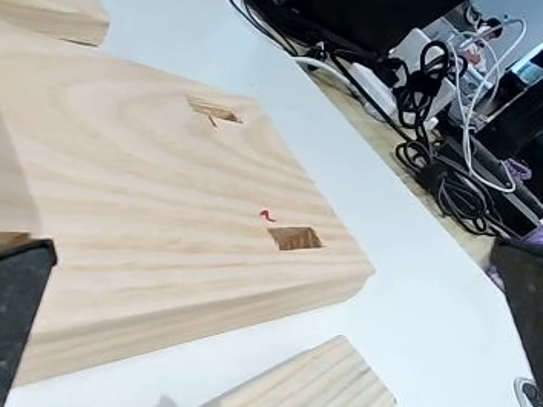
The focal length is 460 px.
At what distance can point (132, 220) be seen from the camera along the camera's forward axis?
162mm

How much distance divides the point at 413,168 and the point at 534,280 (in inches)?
19.58

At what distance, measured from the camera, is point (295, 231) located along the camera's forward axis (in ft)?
0.759

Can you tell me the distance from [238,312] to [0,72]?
0.125 meters

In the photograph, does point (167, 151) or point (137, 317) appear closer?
point (137, 317)

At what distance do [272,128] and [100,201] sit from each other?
0.159 m

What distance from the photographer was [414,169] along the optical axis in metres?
0.557

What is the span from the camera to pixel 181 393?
15.6 centimetres

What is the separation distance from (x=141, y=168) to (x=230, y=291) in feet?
0.202

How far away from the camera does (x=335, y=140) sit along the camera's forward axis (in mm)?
426

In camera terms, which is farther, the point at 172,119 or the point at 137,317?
the point at 172,119

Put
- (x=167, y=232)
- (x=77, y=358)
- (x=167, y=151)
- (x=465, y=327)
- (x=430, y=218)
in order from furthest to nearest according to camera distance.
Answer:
(x=430, y=218) > (x=465, y=327) > (x=167, y=151) > (x=167, y=232) > (x=77, y=358)

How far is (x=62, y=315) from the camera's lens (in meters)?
0.121

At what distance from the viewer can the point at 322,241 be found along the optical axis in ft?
0.779

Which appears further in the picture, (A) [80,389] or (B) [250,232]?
(B) [250,232]

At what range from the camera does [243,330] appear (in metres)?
0.195

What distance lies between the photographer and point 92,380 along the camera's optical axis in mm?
141

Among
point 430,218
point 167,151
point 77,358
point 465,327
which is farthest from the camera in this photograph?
point 430,218

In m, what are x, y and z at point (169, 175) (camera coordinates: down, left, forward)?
(-0.011, 0.043, 0.195)

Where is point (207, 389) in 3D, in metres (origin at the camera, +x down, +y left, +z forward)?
(0.066, 0.023, 0.164)

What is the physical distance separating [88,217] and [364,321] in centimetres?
16.5

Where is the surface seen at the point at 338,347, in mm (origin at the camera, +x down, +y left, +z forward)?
(62, -29, 199)

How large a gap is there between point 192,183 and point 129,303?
7.5cm
